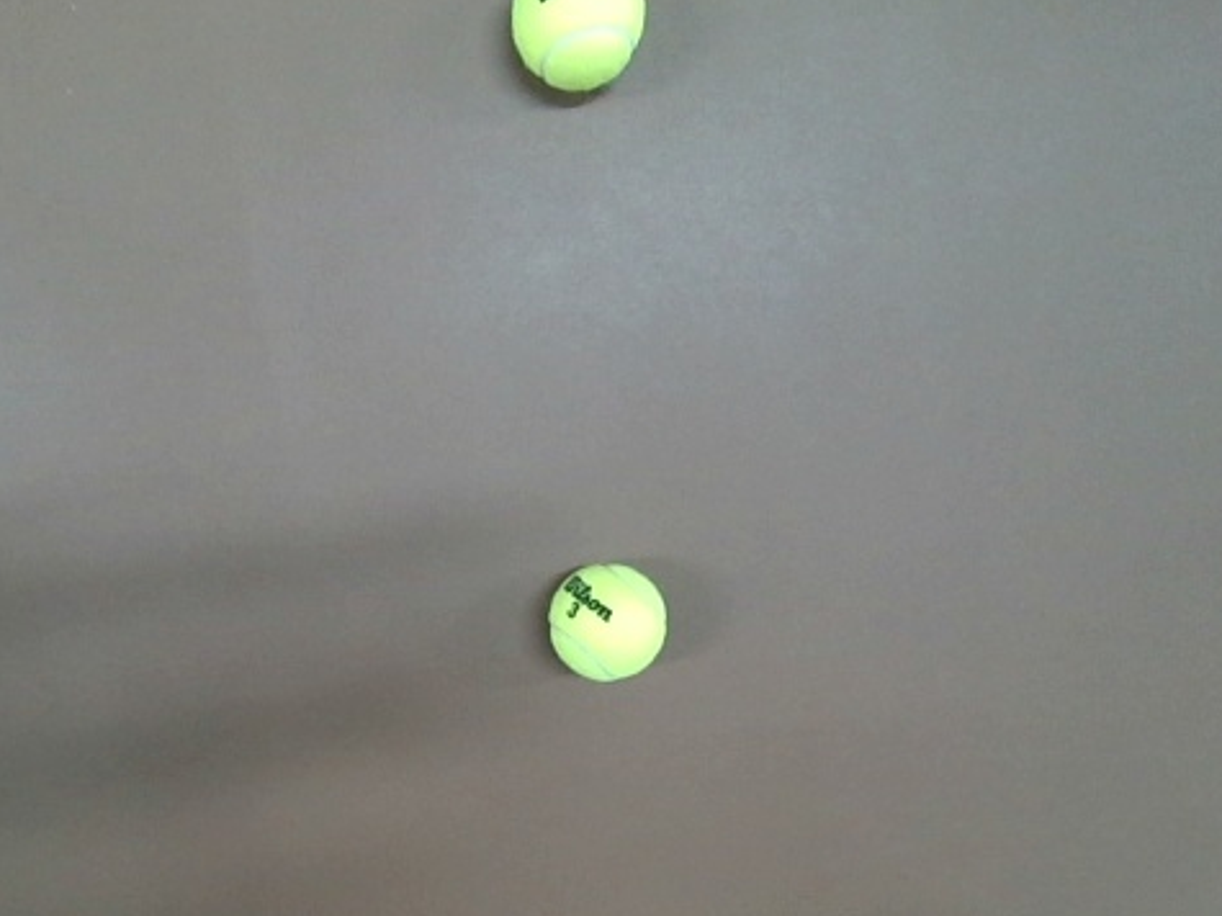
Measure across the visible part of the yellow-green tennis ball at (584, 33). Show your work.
Actual size ≈ 6.6 cm
Edges: (513, 33), (641, 33)
Size in pixels = 641 - 513 = 128 px
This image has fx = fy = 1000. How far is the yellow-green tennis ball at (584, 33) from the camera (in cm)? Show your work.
Distance = focal length × actual size / size in pixels = 1000 × 6.6 / 128 = 51.6 cm
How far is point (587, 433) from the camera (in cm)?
59.3
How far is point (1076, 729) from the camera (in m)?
0.636
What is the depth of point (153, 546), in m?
0.608
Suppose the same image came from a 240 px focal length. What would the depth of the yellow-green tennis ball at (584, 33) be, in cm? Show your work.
Distance = focal length × actual size / size in pixels = 240 × 6.6 / 128 = 12.4 cm
